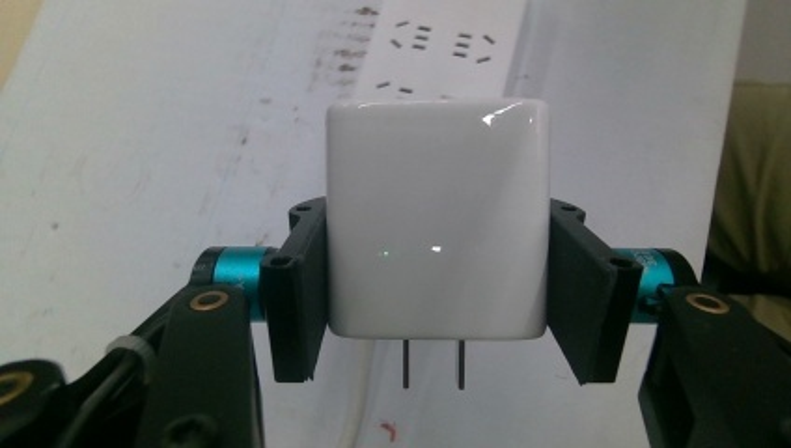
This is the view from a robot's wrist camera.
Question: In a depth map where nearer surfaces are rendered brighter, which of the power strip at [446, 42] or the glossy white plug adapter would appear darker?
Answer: The power strip.

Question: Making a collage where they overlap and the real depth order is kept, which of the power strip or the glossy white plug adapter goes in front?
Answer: The glossy white plug adapter.

